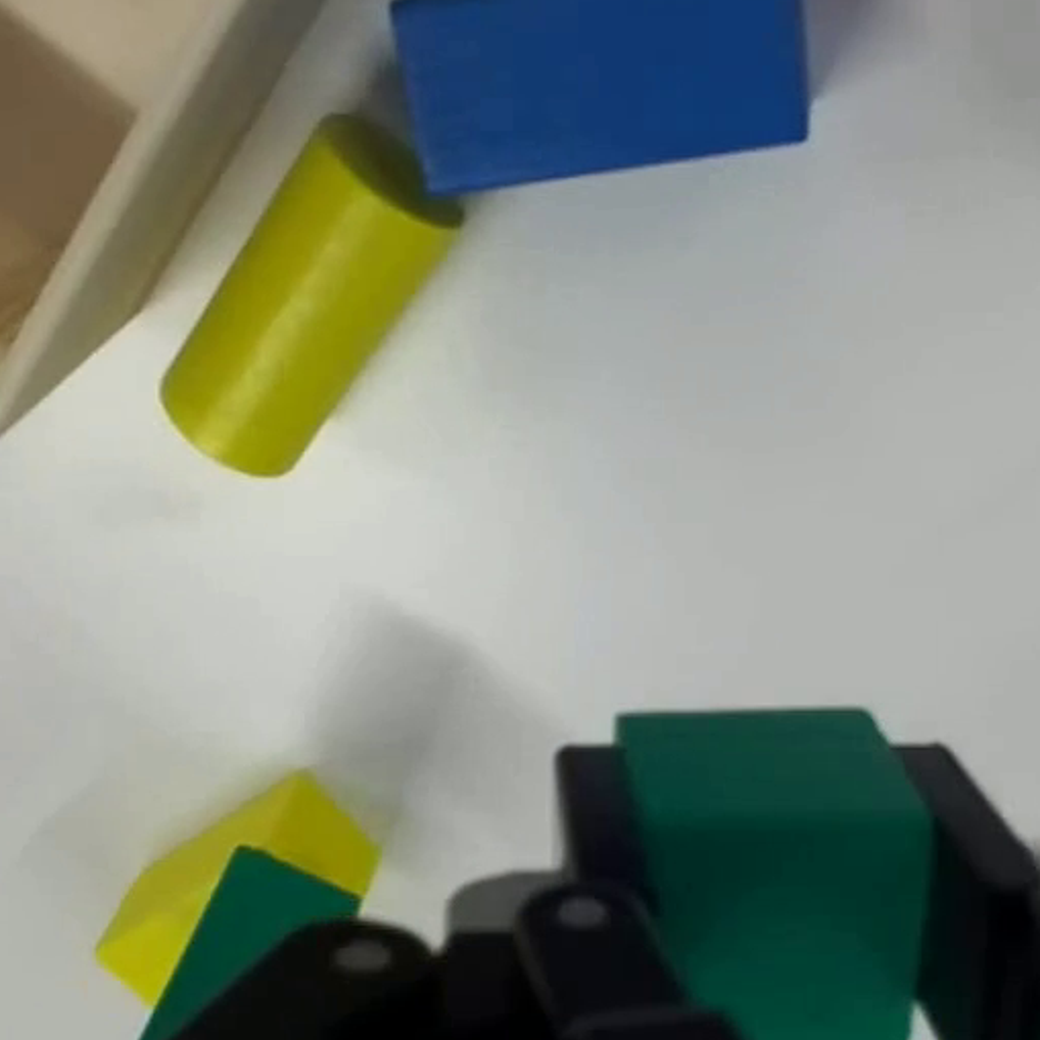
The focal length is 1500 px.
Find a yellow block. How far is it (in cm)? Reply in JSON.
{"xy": [285, 824], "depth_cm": 32.8}
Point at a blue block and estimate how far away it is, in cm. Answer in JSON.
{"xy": [593, 62], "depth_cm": 22.3}
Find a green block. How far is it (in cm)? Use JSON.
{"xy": [783, 818], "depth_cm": 14.3}
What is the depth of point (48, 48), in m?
0.263
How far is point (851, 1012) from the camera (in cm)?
15.0
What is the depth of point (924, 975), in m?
0.151
